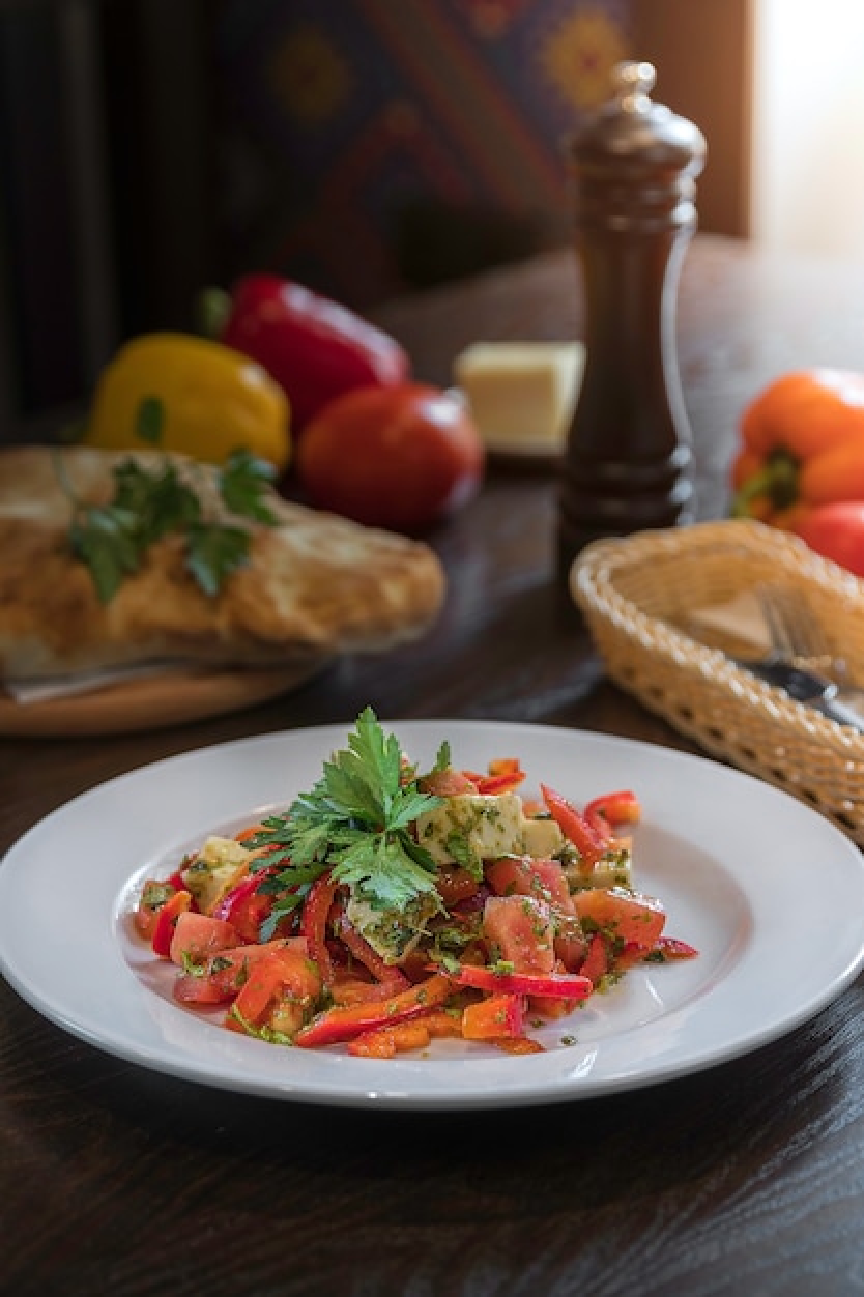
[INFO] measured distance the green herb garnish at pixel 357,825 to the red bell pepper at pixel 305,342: 0.5 m
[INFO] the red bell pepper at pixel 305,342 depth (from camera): 1.4 m
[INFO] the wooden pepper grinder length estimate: 0.2 m
